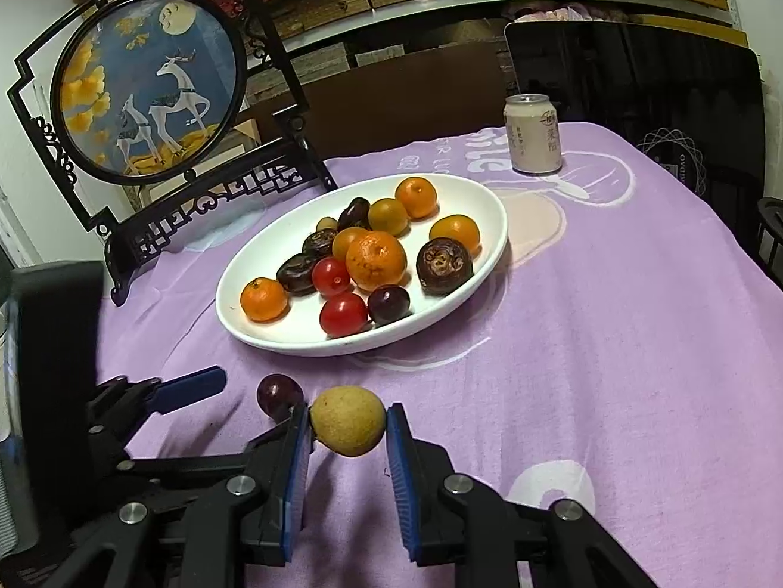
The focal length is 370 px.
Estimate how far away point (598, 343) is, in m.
0.180
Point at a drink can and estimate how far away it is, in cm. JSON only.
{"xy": [533, 134], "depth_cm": 33.2}
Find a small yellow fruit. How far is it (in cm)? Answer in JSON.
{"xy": [347, 421], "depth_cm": 11.4}
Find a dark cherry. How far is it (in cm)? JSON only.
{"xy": [279, 394], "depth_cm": 21.1}
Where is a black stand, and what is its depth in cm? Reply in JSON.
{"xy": [147, 89], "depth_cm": 38.2}
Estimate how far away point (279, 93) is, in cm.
106.8
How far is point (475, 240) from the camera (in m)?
0.259
